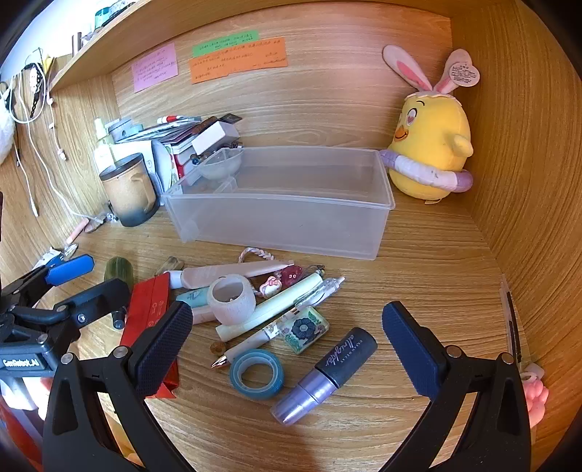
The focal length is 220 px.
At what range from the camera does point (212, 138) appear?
37.2cm

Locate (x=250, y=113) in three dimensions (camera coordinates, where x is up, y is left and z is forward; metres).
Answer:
(0.260, 0.074, 0.398)

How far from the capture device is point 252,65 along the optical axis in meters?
0.328

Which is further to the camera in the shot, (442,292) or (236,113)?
(236,113)

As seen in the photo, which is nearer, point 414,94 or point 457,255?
point 457,255

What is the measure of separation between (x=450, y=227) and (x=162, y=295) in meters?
0.372

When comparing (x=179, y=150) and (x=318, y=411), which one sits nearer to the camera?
(x=318, y=411)

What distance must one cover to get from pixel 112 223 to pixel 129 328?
0.324 meters

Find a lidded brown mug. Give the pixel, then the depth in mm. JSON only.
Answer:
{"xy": [129, 192], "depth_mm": 301}

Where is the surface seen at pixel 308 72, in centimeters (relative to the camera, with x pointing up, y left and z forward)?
(31.0, -3.9, 32.5)

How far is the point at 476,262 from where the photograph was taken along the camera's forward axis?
0.206 meters

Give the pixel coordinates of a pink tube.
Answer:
(226, 272)

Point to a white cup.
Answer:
(232, 297)

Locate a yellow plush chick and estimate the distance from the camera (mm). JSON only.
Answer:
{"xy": [432, 149], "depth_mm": 231}

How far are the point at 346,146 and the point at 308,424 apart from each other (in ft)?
1.448

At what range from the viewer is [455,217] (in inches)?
10.86

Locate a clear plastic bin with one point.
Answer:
(287,217)

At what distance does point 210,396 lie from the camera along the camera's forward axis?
13.8 cm

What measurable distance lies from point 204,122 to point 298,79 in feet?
0.638

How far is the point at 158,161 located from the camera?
349 mm

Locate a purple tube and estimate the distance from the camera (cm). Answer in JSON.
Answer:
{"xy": [323, 374], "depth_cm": 13.0}

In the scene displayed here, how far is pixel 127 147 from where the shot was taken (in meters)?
0.320

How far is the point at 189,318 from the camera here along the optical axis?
99 millimetres
